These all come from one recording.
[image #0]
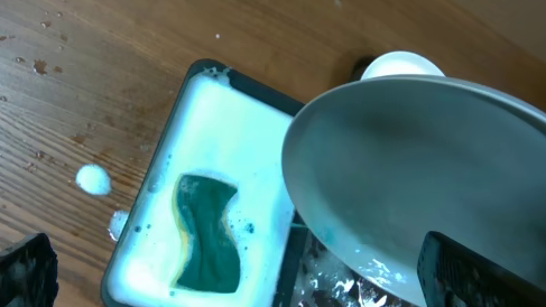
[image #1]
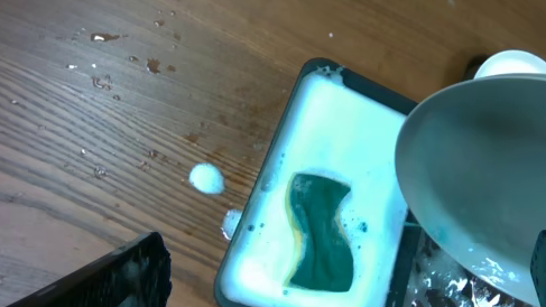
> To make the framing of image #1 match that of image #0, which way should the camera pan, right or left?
right
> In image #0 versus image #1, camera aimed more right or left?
right
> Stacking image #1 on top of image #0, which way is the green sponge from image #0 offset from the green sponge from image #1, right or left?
left
